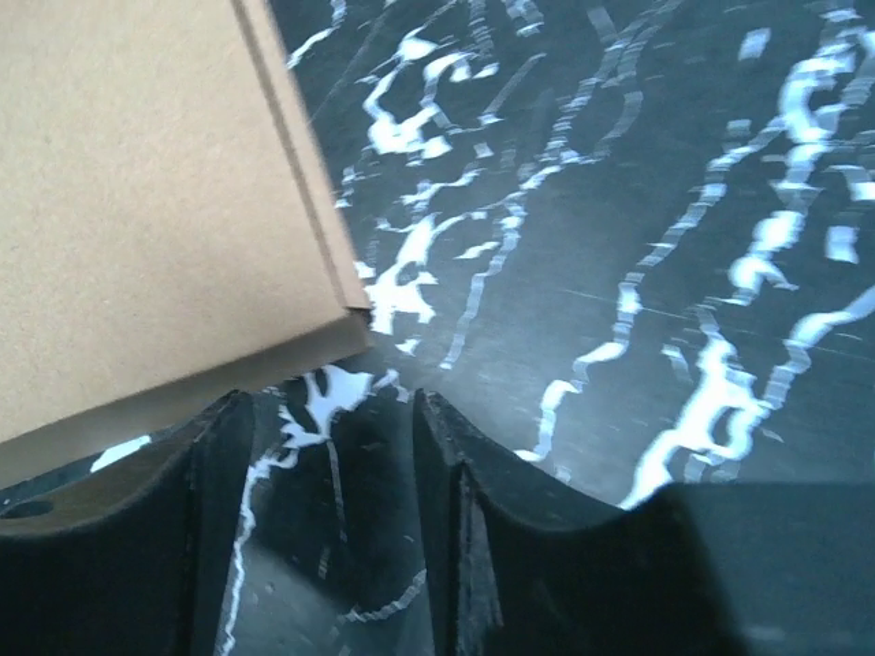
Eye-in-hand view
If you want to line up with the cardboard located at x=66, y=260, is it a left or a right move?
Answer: Pretty sure it's left.
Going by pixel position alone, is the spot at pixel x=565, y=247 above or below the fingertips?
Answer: The spot at pixel x=565, y=247 appears above the fingertips in the image.
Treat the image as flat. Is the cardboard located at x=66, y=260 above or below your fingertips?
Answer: In the image, the cardboard located at x=66, y=260 is above the fingertips.
